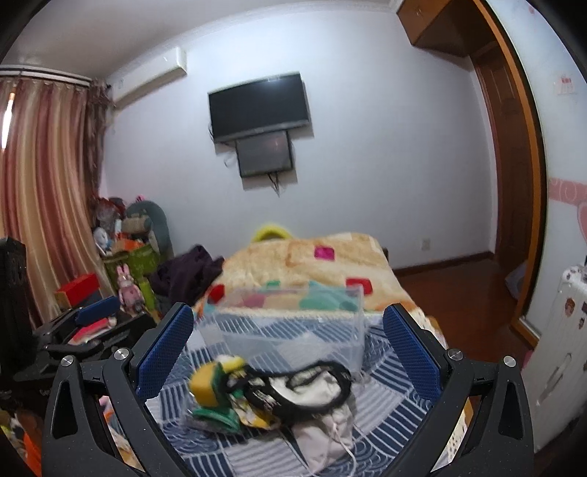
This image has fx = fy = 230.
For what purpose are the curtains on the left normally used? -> Covering a window.
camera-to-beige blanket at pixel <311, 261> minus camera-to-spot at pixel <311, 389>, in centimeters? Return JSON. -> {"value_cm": 63.9}
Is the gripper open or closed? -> The gripper is open.
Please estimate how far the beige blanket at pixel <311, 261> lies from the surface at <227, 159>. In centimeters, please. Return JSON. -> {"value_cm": 116.6}
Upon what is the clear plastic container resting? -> A patterned cloth.
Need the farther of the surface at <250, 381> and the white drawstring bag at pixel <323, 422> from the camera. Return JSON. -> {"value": "surface at <250, 381>"}
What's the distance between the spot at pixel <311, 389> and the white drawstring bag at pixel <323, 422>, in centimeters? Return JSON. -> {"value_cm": 4.4}
